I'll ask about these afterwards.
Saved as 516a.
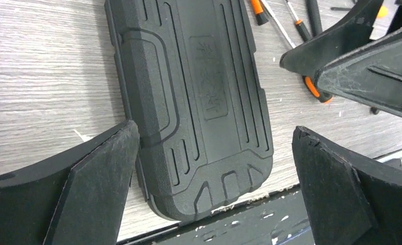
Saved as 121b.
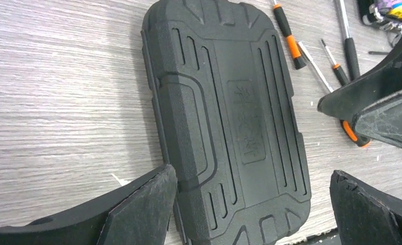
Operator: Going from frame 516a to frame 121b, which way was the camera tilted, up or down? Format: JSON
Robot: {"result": "up"}
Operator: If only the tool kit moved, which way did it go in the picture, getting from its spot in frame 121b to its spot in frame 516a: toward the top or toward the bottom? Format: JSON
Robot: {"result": "toward the top"}
